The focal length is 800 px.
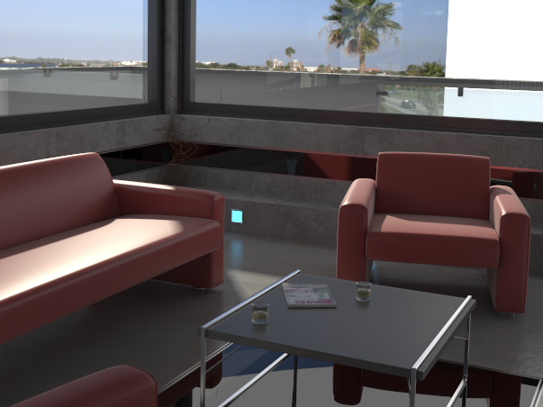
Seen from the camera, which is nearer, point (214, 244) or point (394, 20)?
point (214, 244)

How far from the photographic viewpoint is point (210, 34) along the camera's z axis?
295 inches

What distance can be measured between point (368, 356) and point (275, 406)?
0.71m

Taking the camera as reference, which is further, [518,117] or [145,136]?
[145,136]

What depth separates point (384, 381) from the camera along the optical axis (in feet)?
13.2

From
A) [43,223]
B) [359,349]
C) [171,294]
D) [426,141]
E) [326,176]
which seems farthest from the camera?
[326,176]

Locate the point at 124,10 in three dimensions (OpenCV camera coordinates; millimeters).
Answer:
(-1301, -1710, 6993)

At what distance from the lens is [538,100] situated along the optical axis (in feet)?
20.7

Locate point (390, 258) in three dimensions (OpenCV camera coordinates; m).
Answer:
(0.73, 0.34, 4.95)

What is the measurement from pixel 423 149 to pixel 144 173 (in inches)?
99.5

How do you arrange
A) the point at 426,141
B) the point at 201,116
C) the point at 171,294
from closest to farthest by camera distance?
the point at 171,294, the point at 426,141, the point at 201,116

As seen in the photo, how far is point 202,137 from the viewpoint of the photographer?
748 cm

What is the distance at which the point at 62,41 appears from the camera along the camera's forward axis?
6.32 metres

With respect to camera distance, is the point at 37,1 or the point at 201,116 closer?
the point at 37,1

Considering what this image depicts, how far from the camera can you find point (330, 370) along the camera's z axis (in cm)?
414

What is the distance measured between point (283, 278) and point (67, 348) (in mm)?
1225

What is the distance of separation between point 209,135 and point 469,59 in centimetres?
247

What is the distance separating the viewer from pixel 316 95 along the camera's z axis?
711cm

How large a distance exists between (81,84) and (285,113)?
6.00 ft

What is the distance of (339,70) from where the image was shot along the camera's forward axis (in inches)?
275

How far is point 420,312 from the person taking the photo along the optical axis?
12.3ft

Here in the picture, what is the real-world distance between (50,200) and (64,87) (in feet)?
5.84

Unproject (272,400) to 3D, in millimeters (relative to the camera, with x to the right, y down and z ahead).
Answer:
(5, 913, 3790)
